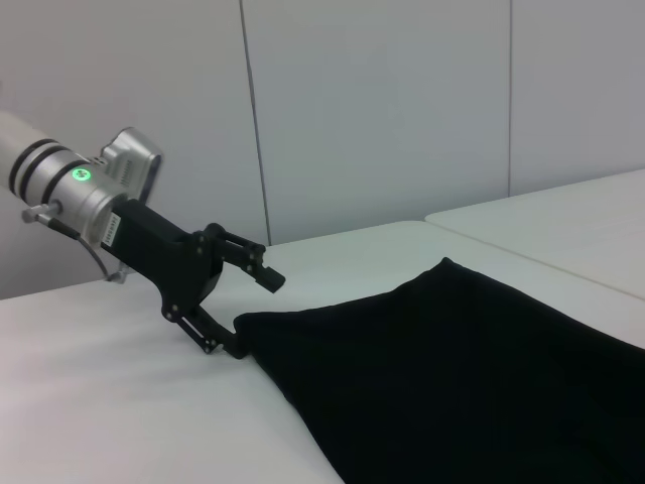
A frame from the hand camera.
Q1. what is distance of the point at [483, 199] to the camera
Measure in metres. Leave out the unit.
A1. 0.970

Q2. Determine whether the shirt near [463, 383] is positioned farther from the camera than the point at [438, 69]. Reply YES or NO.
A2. NO

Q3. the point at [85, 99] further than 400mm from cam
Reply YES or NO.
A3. YES

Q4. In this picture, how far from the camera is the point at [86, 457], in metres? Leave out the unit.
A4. 0.393

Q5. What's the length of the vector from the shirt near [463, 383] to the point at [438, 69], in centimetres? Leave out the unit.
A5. 58.6

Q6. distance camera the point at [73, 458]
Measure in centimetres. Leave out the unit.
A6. 39.3

